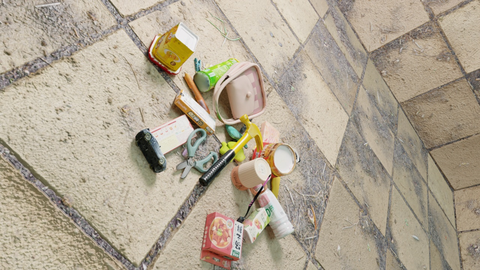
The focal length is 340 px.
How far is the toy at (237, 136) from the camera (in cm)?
117.3
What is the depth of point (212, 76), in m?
1.16
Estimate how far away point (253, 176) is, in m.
1.07
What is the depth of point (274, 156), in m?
1.14
